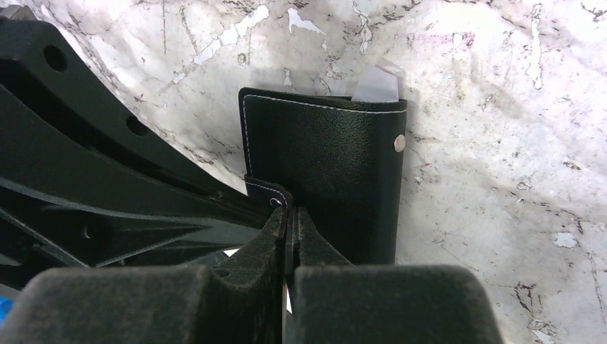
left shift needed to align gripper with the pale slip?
No
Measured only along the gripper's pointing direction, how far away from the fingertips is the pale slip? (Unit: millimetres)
About 24 mm
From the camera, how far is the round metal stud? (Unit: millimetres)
About 118 mm
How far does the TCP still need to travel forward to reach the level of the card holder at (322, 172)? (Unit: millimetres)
About 5 mm
